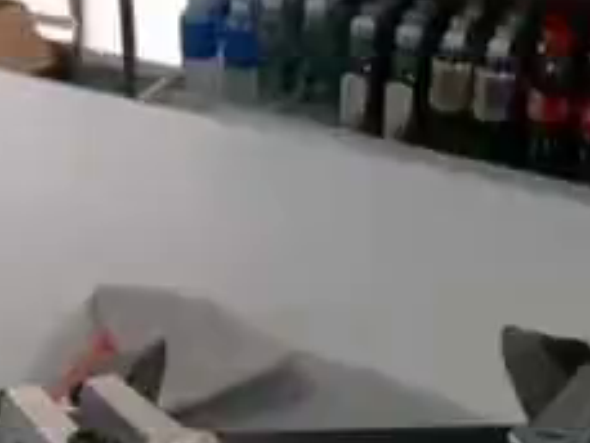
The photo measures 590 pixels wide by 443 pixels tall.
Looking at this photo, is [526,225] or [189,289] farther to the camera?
[526,225]

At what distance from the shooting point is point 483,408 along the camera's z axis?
35.3 centimetres

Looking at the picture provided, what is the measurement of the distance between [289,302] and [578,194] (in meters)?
0.926

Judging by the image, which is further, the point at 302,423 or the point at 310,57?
the point at 310,57

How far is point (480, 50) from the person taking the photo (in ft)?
4.144

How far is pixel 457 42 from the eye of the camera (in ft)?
4.113

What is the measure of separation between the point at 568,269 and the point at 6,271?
27.9 centimetres

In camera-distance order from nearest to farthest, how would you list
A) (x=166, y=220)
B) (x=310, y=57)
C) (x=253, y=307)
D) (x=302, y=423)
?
(x=302, y=423) < (x=253, y=307) < (x=166, y=220) < (x=310, y=57)

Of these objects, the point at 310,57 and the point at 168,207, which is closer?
the point at 168,207

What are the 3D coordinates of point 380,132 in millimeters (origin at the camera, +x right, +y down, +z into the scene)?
(139, -146, 1387)

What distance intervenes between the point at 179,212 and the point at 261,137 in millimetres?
96

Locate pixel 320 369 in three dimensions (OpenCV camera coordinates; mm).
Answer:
(11, 63, 370)

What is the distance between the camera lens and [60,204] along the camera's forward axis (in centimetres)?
47.3

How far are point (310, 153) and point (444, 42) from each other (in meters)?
0.802

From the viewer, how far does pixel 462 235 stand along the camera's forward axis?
45.6cm

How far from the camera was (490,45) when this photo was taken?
4.074 ft

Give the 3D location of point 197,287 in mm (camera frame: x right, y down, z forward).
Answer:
(-47, 31, 414)

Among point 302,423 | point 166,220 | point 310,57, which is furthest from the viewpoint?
point 310,57

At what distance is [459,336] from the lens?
389 mm

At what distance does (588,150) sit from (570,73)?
12.4 centimetres

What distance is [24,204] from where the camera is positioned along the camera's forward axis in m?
0.472

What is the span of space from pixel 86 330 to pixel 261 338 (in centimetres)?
7.8

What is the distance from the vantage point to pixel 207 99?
1.466 metres
